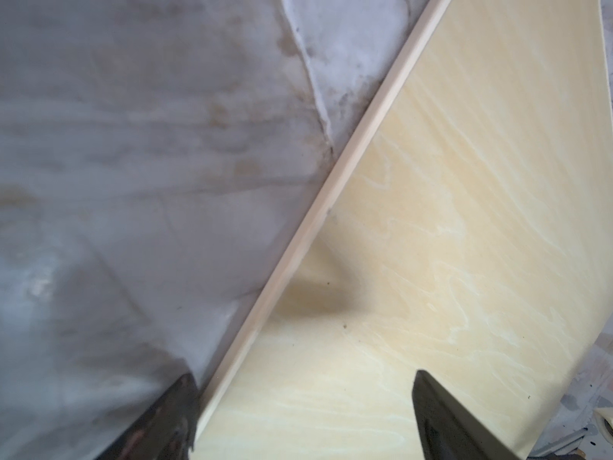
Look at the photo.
For this image, determine the depth of the spot at pixel (166, 380). Measure in cm. Answer: 8.8 cm
How far is the spot at pixel (159, 281) from me, looking through this camera? Measure in cm. Answer: 7.9 cm
Give me the depth of the spot at pixel (360, 161). Measure in cm. Answer: 10.0 cm
Pick the farther one: the spot at pixel (591, 252) or the spot at pixel (475, 124). Answer: the spot at pixel (591, 252)
the depth at the spot at pixel (175, 358)? Measure in cm. Answer: 8.7 cm
